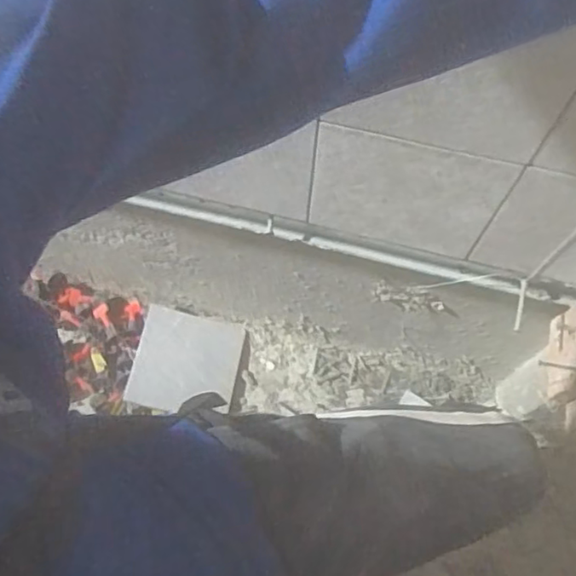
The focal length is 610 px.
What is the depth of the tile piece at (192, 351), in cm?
86.7
